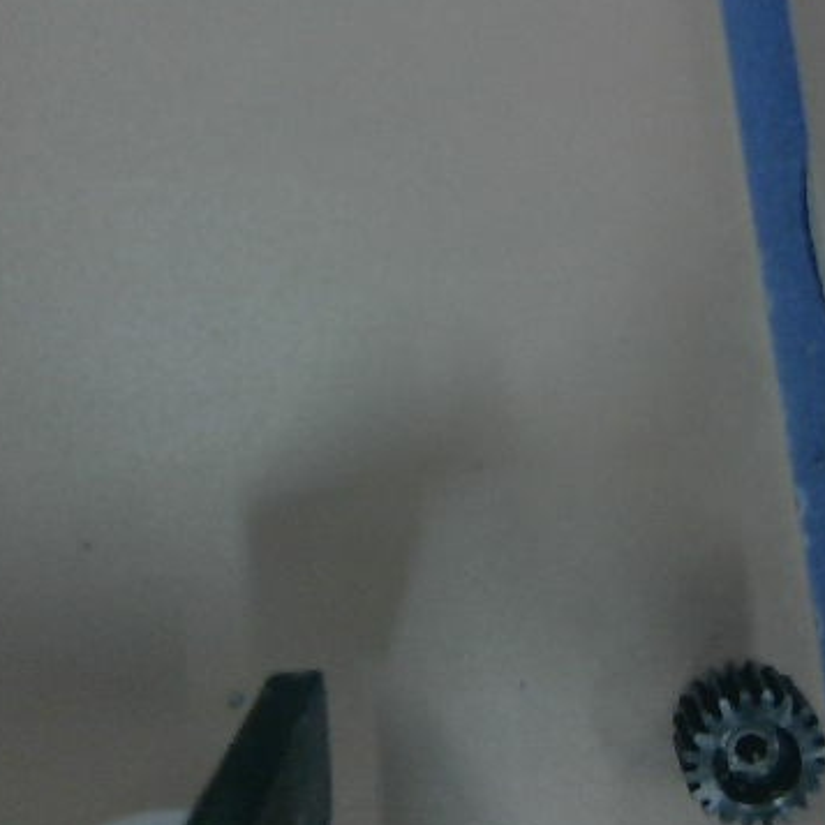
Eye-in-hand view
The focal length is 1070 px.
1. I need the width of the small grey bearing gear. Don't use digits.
Two centimetres.
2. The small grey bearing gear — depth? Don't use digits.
Sixteen centimetres.
